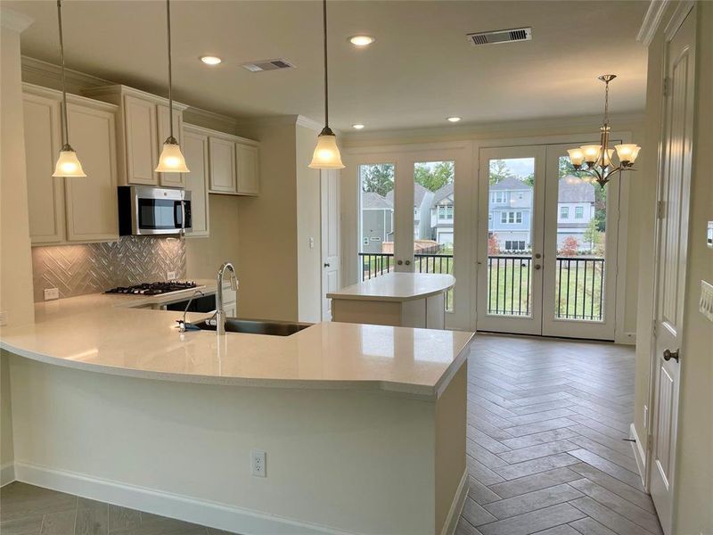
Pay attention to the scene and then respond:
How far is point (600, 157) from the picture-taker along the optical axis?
428 centimetres

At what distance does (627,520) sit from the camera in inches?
99.0

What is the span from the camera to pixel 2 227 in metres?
2.80

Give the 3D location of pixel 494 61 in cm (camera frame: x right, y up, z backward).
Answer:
(104, 155, -377)

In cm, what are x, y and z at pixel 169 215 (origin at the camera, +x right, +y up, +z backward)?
(-162, 45, -435)

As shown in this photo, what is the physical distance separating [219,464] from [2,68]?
246cm

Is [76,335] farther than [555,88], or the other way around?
[555,88]

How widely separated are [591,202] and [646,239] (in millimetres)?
3200

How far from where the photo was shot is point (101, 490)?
8.80 ft

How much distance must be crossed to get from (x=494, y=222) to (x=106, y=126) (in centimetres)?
456

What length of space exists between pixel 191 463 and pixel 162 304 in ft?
5.81

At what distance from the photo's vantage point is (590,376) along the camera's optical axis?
15.6ft

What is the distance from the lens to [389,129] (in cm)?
667

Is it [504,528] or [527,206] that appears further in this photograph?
[527,206]

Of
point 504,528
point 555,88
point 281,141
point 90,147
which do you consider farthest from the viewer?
point 281,141

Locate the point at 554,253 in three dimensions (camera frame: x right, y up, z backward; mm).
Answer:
(2462, 172, -6211)

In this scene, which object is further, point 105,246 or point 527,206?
point 527,206

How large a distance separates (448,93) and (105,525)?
425 cm

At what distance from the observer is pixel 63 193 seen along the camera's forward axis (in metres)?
3.52

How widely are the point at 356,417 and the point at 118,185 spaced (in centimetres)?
292

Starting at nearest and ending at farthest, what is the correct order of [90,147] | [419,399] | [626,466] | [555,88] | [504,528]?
1. [419,399]
2. [504,528]
3. [626,466]
4. [90,147]
5. [555,88]

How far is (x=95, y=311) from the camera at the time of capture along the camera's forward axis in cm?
330

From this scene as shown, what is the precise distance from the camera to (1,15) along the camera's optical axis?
274 cm
